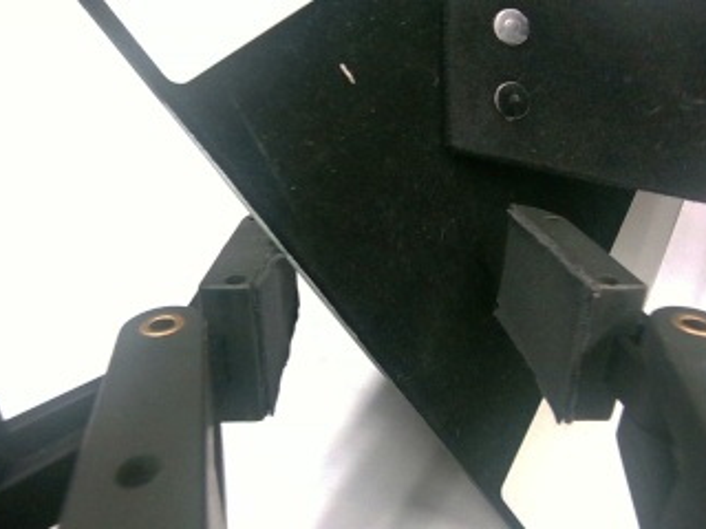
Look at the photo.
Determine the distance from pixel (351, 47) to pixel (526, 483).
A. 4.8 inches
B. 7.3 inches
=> A.
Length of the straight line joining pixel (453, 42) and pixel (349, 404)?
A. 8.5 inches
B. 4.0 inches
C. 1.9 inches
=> B.
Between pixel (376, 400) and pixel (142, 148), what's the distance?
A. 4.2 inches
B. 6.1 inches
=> B.
